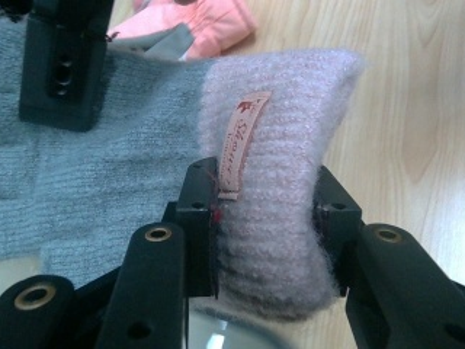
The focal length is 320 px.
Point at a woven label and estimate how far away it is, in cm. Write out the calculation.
Position in the image: (244, 115)
Edges: (221, 198), (254, 93)
Span in the image = sqrt((254 - 221)^2 + (198 - 93)^2) = 110 px
Actual span ≈ 3.5 cm
Distance from the camera = focal length * actual span / span in the image = 320 * 3.5 / 110 = 10.2 cm
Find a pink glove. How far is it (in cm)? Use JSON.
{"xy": [220, 19], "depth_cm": 31.6}
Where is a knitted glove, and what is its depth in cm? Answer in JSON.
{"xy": [67, 188], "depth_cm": 11.3}
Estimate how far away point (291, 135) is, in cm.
8.9
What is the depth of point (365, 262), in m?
0.066
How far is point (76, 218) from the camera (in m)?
0.114
